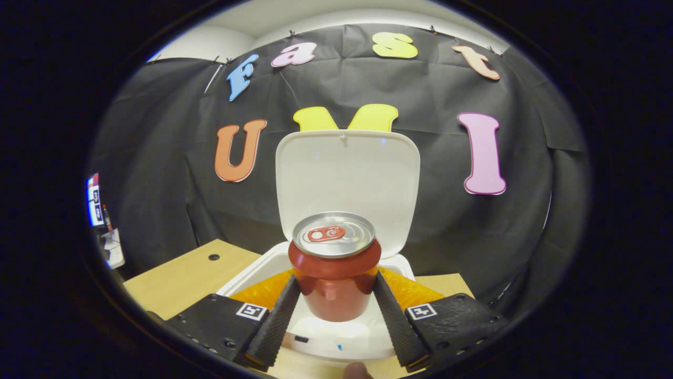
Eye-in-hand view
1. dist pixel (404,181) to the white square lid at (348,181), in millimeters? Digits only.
72
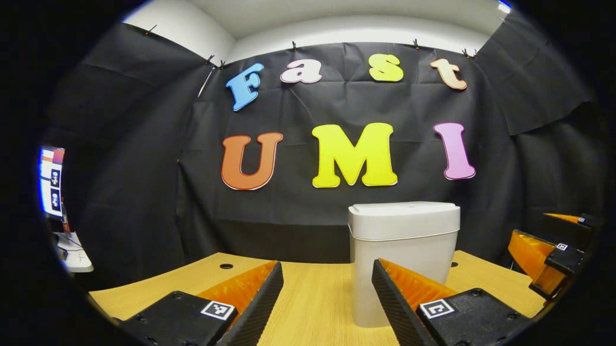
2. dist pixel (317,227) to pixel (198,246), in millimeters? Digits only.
605
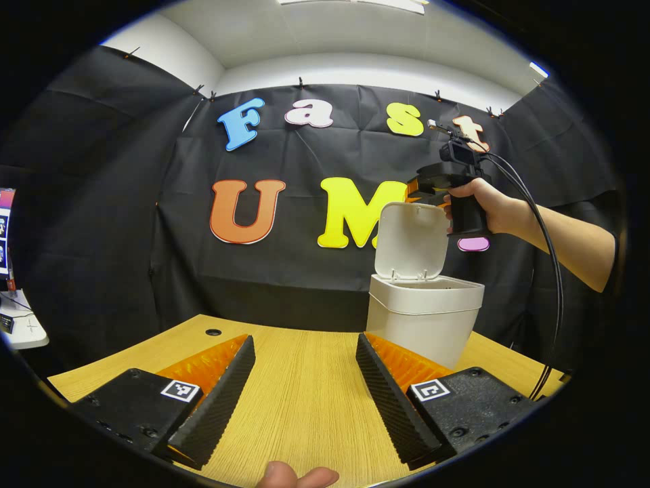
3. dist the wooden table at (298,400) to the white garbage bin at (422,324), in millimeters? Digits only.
274
